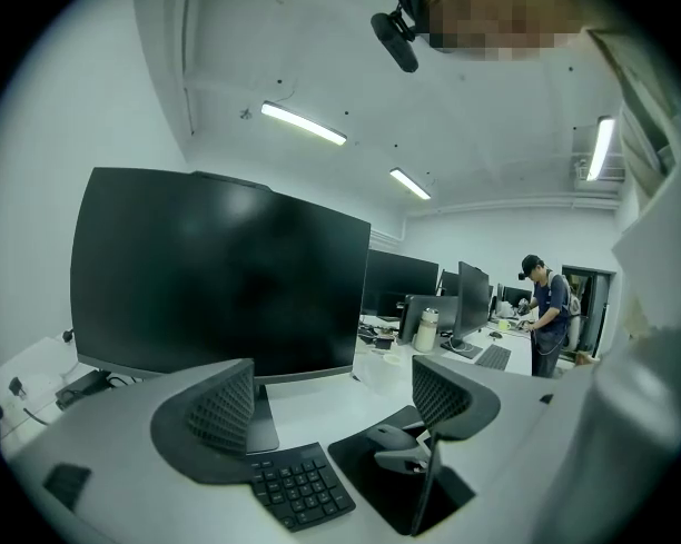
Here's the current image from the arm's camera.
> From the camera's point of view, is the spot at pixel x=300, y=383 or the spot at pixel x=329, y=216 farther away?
I'd go with the spot at pixel x=300, y=383.
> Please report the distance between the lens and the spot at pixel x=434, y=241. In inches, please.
Depth: 153.7 in.
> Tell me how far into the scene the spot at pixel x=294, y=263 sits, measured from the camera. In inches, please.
Somewhere near 10.5 in.
